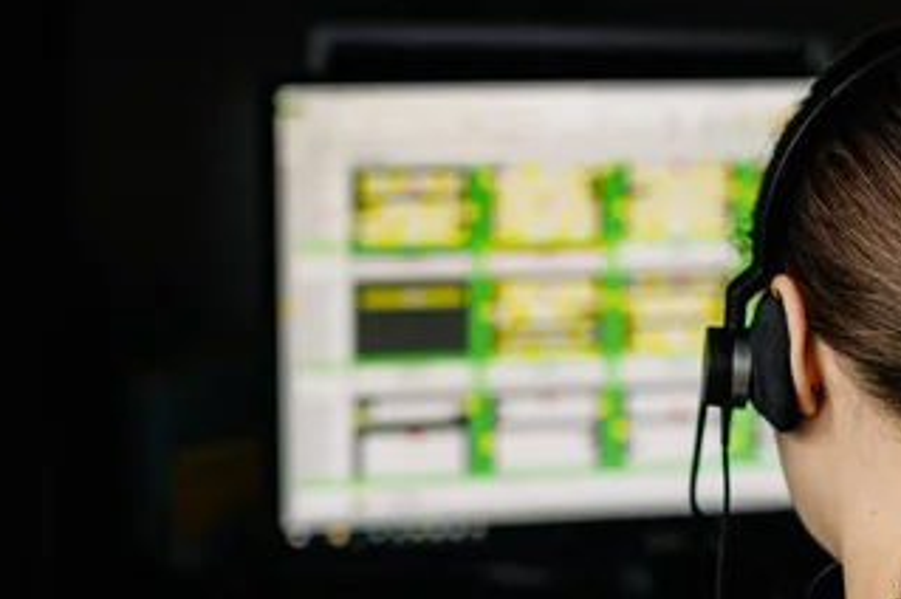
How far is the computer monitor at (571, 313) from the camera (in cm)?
229.9
